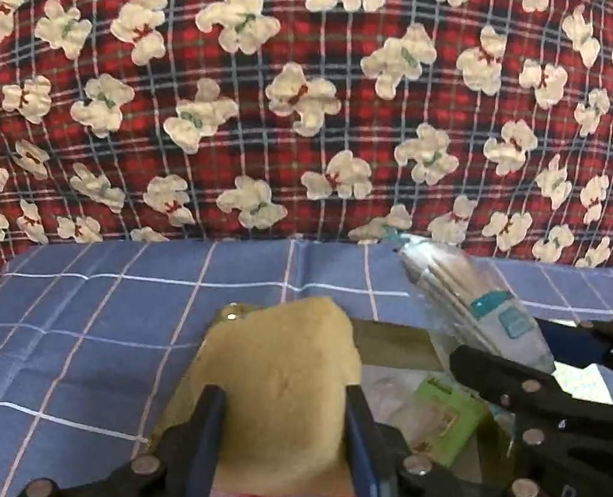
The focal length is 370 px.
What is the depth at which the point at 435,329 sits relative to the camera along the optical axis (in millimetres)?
164

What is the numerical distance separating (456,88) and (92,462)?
0.46 meters

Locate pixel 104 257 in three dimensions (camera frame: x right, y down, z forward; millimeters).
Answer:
(-243, 5, 396)

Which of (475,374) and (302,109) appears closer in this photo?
(475,374)

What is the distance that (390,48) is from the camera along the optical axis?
31.1 cm

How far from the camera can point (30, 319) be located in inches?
11.37

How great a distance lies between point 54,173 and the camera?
371 mm

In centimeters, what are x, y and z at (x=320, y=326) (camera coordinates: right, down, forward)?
(0.5, 2.6, 11.9)

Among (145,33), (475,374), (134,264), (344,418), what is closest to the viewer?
(344,418)

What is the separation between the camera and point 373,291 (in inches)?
14.33

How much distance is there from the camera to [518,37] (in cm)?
29.9

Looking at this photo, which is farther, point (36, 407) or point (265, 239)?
point (265, 239)

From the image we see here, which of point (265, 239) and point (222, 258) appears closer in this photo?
point (222, 258)

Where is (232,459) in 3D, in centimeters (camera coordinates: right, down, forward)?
(-2.2, 6.4, 9.7)

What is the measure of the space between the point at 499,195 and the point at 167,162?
39.2 centimetres

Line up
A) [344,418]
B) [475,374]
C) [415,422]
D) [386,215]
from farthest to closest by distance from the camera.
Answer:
[386,215] → [415,422] → [475,374] → [344,418]

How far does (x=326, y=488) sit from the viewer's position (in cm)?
9.5

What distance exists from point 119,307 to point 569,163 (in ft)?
1.85

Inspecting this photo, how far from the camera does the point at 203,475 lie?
2.96 inches

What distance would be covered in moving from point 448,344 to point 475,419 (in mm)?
80

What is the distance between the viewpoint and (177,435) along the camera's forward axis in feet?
0.27

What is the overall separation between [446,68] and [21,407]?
49.1 centimetres

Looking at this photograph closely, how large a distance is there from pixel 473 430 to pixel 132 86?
41.6cm
